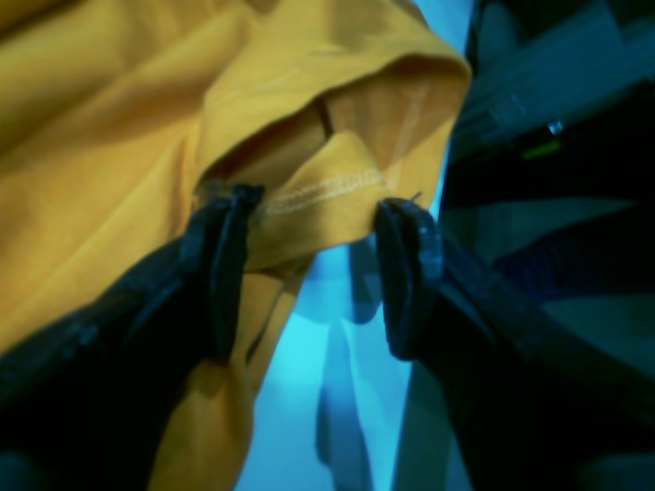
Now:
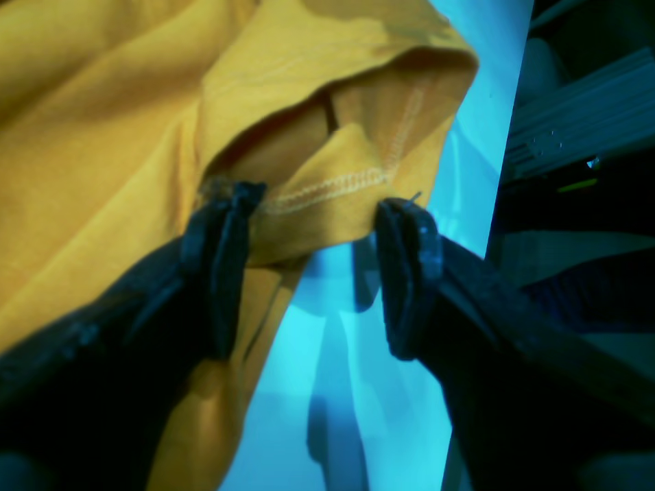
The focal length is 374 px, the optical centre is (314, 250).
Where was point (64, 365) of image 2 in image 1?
on the gripper
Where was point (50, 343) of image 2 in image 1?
on the gripper
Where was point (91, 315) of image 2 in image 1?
on the gripper
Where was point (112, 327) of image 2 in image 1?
on the gripper
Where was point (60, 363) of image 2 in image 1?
on the gripper
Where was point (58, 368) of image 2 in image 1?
on the gripper
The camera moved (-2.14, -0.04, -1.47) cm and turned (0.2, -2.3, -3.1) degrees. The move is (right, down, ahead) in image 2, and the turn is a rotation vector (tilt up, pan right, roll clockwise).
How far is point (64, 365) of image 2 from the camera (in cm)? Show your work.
In image 1: it moves with the camera, so can't triangulate
Depth by eye ≈ 5.5 cm
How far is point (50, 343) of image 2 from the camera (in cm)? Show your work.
In image 1: it moves with the camera, so can't triangulate
Depth by eye ≈ 5.7 cm
